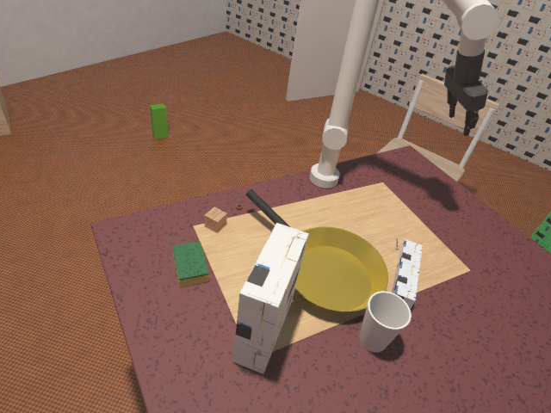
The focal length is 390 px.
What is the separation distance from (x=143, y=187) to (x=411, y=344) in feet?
6.401

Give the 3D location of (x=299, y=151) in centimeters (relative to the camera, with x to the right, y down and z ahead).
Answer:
(17.6, -40.5, 286.2)

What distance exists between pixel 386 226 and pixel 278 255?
1.652 ft

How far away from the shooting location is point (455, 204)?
115.9 cm

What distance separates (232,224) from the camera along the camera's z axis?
97.7 cm

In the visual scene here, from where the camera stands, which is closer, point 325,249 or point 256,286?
point 256,286

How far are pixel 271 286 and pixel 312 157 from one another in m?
2.316

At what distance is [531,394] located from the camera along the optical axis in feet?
2.407

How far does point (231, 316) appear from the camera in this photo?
78.8 cm

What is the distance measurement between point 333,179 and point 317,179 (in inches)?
1.87

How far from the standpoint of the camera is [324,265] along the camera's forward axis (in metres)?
0.908

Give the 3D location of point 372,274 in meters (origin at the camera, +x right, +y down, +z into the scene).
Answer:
(0.226, 0.160, 0.895)

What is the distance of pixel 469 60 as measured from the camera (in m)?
0.814

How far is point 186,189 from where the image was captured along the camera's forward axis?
239.4cm

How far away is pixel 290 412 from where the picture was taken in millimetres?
662

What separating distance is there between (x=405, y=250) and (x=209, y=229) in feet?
1.580

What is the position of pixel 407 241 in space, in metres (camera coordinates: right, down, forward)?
(0.330, 0.087, 0.954)

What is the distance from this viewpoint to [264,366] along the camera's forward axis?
684 millimetres

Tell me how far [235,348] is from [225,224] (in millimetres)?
357
